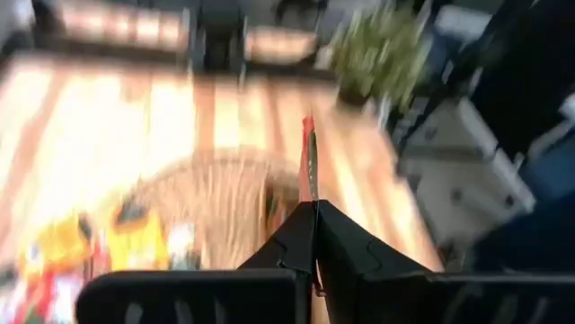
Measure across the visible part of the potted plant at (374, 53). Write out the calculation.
Actual size: about 17.5 cm
Opposite edges: (330, 50), (425, 58)
Size in pixels = sqrt((425 - 330)^2 + (58 - 50)^2) = 95 px
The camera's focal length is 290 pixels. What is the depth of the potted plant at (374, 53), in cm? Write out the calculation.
Depth = focal length * actual size / size in pixels = 290 * 17.5 / 95 = 53.4 cm
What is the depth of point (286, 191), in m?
0.46
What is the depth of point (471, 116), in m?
2.17
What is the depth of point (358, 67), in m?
0.54
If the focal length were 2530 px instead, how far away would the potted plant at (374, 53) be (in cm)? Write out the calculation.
Depth = focal length * actual size / size in pixels = 2530 * 17.5 / 95 = 466.1 cm
